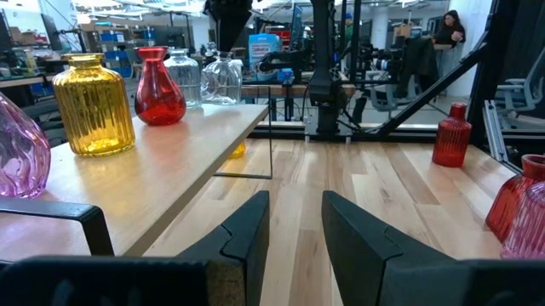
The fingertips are 19 cm off the table.
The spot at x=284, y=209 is 0 cm above the table.
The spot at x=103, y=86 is 22 cm above the table.
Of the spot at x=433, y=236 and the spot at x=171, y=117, the spot at x=433, y=236 is lower.
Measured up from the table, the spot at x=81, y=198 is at 15 cm.
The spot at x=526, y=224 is 6 cm above the table.
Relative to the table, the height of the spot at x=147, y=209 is 15 cm.
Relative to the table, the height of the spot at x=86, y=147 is 16 cm.
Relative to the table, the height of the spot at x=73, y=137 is 17 cm.
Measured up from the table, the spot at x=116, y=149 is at 15 cm.
